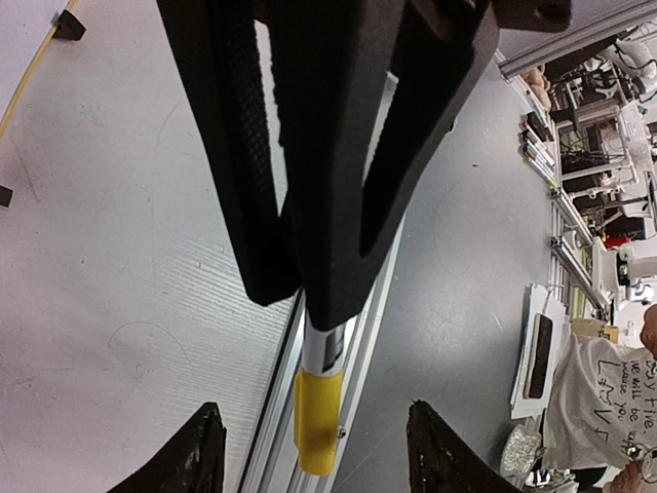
- in-plane offset from the gripper's centerline to the yellow cap (metres; count right and down as positive): [-0.001, -0.018]
